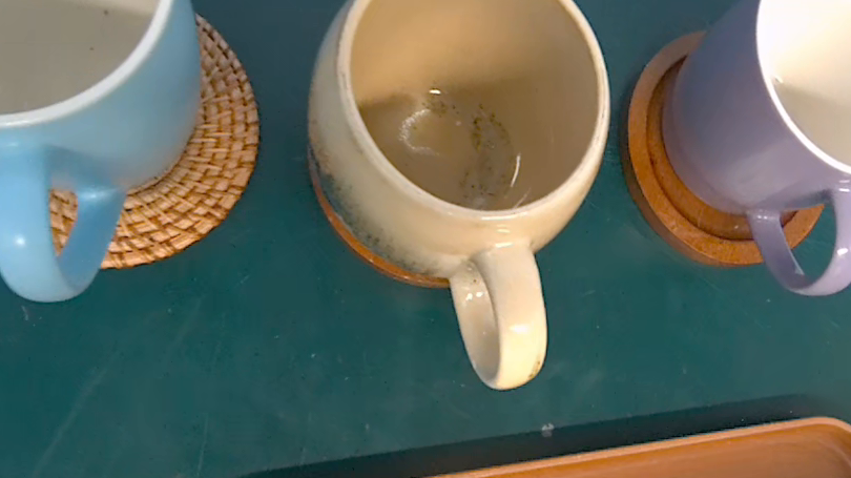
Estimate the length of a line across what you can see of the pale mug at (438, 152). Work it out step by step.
Real size: about 8.8 cm
Edge pixels: (309, 115), (585, 194)
Size in pixels = sqrt((585 - 309)^2 + (194 - 115)^2) = 287 px
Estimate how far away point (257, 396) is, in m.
0.272
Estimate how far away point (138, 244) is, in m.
0.267
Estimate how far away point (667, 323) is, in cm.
32.2
